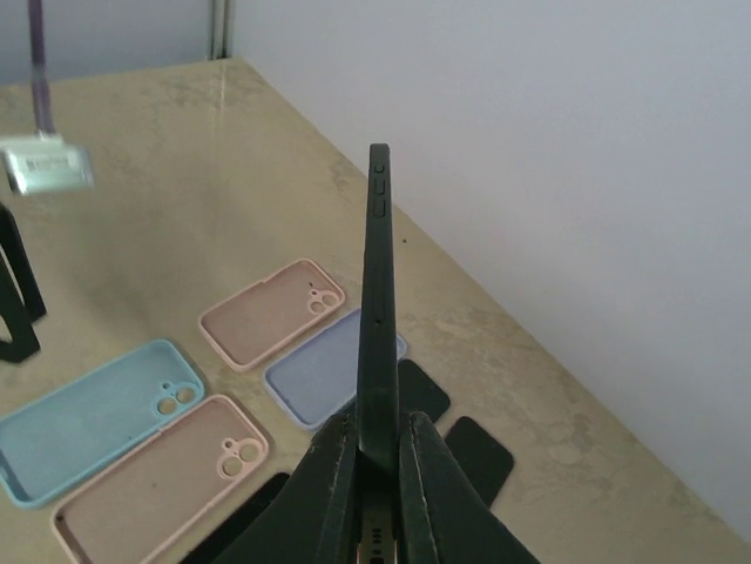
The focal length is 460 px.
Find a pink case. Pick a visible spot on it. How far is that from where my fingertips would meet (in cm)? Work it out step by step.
Where the fingertips would meet: pixel (378, 439), depth ≈ 9.6 cm
Pink case: pixel (129, 514), depth ≈ 34.2 cm
Forward = object depth − fingertip depth = 34.2 − 9.6 = 24.6 cm
Right of the fingertips ≈ -18.6 cm
Down from the fingertips ≈ 14.3 cm
Total distance = √(forward² + right² + down²) = √(24.6² + (-18.6)² + 14.3²) = 34.0 cm
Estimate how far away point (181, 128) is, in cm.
62.7
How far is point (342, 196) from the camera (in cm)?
64.0
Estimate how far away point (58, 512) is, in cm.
32.8
